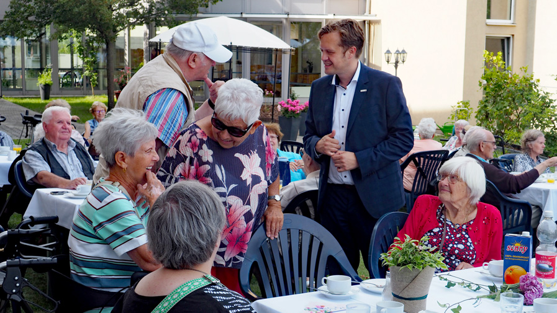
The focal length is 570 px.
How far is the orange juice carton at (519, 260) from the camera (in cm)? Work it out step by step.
Endpoints: (517, 234), (516, 283)
Physical size ~ 21.0 cm
Apparent size = sqrt((517 - 516)**2 + (283 - 234)**2) = 49 px
Distance from the camera = focal length * physical size / apparent size = 570 * 21.0 / 49 = 244.3 cm
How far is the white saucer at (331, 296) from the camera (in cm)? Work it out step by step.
Endpoints: (317, 289), (358, 292)
Physical size ~ 16.3 cm
Apparent size = sqrt((358 - 317)**2 + (292 - 289)**2) = 41 px
Distance from the camera = focal length * physical size / apparent size = 570 * 16.3 / 41 = 226.6 cm
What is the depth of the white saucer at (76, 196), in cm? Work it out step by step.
Endpoints: (64, 194), (86, 196)
Physical size ~ 17.3 cm
Apparent size = sqrt((86 - 64)**2 + (196 - 194)**2) = 22 px
Distance from the camera = focal length * physical size / apparent size = 570 * 17.3 / 22 = 448.2 cm
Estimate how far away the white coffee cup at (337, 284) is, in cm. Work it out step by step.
Endpoints: (325, 284), (351, 284)
Physical size ~ 10.3 cm
Apparent size = 351 - 325 = 26 px
Distance from the camera = focal length * physical size / apparent size = 570 * 10.3 / 26 = 225.8 cm
